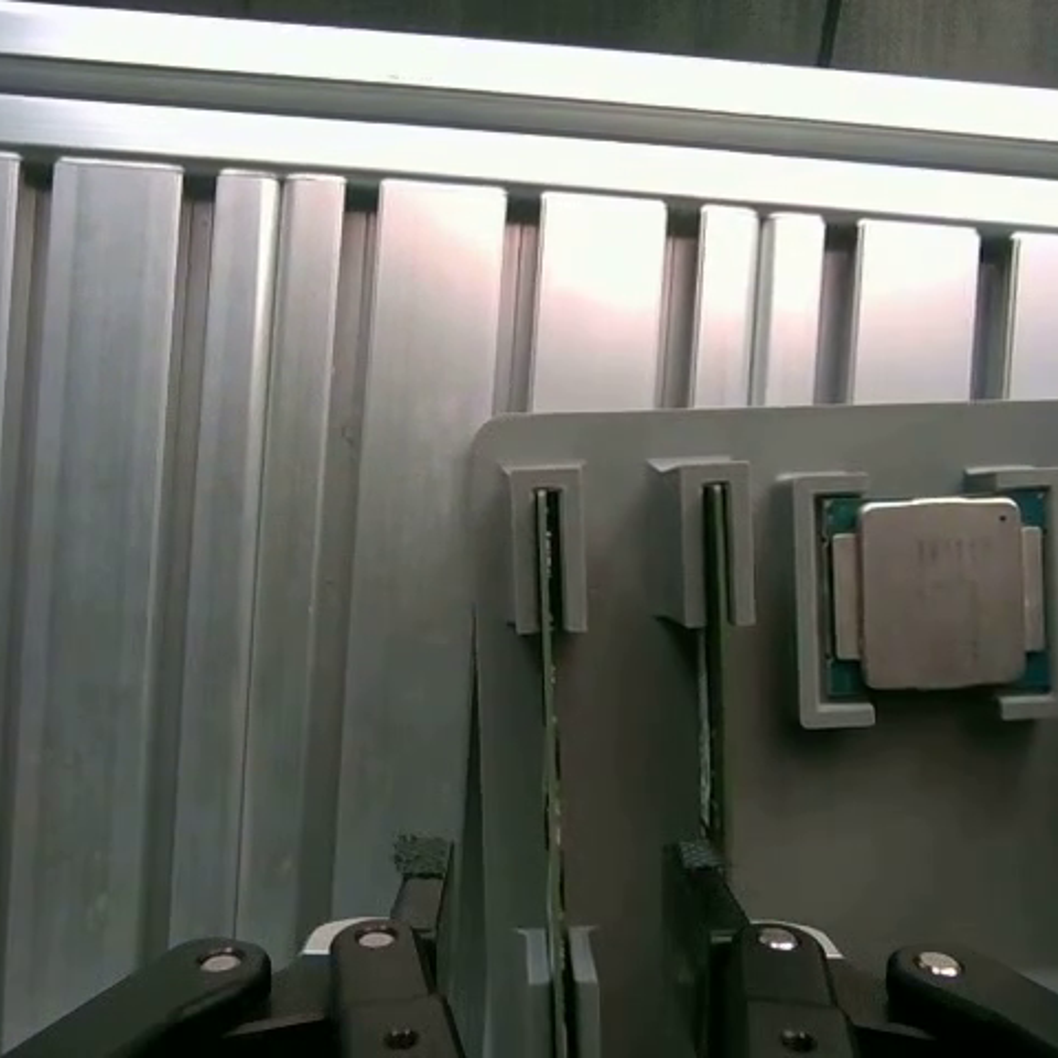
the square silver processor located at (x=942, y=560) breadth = 38 mm
